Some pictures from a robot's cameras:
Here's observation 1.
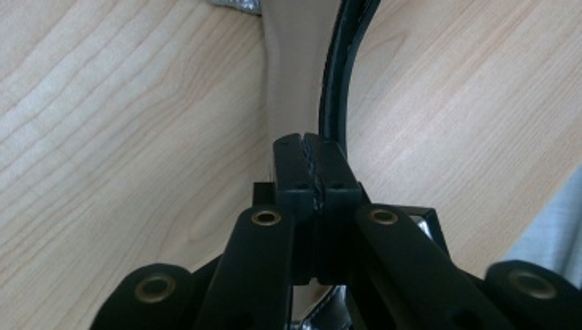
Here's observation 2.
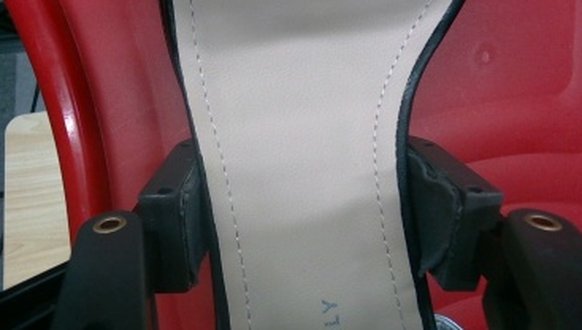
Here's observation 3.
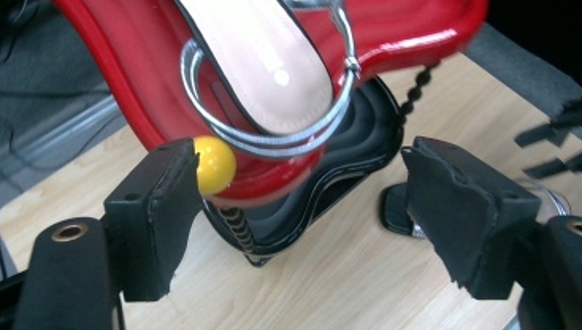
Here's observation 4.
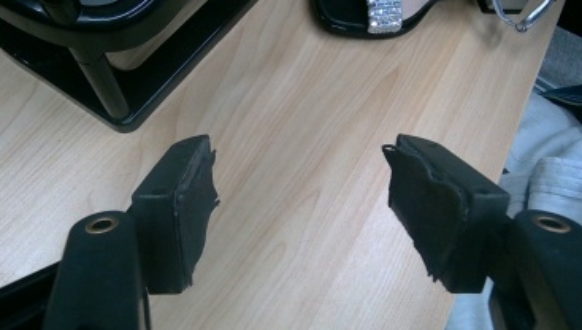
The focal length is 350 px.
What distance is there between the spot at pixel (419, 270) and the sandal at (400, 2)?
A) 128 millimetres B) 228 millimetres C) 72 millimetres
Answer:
B
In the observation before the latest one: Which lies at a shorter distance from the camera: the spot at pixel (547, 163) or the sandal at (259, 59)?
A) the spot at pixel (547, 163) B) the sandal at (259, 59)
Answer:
B
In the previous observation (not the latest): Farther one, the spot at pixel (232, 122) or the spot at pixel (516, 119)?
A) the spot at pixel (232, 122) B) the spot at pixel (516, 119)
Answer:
B
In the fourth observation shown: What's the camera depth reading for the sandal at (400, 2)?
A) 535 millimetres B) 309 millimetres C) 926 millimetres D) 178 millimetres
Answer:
B
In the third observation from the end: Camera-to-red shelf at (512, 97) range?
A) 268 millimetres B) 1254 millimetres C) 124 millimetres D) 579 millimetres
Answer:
C
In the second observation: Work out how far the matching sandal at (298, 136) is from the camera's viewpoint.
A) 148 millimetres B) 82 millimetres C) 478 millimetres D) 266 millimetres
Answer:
B
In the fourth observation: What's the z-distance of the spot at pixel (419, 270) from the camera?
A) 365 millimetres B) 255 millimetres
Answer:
B
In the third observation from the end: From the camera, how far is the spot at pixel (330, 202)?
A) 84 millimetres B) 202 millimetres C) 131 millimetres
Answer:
A
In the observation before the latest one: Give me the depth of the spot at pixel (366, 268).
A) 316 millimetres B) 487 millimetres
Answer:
B
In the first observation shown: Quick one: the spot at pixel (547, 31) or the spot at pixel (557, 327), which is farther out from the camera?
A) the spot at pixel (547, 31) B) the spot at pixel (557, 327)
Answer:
A
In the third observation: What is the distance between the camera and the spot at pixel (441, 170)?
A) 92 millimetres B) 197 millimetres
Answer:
A
